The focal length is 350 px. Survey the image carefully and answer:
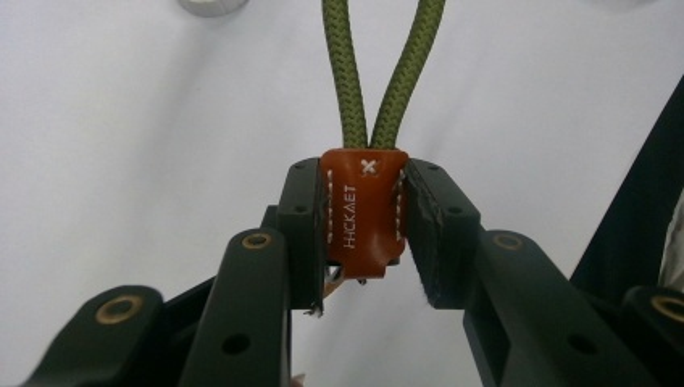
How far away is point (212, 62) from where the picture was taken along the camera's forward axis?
0.235m

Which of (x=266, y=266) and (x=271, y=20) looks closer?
(x=266, y=266)

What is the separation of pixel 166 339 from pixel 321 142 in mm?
181

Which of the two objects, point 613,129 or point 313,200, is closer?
point 313,200

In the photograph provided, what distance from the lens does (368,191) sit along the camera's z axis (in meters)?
0.102

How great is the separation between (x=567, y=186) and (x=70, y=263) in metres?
0.332

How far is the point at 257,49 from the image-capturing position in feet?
0.775

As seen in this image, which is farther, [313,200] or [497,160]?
[497,160]

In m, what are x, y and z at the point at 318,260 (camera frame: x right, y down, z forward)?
(-0.006, 0.016, 0.082)

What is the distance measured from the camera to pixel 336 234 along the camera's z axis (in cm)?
10.6

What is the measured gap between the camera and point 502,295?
0.063 m

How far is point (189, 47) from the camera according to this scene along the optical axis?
236 mm

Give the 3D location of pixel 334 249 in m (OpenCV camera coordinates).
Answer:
(-0.002, 0.017, 0.107)

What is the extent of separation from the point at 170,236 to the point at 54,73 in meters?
0.136

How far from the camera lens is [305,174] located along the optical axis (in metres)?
0.099

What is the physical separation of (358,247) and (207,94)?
0.180m

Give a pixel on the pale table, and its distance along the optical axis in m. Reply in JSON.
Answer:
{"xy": [121, 162], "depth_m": 0.231}

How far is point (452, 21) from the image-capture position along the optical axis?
0.784 feet
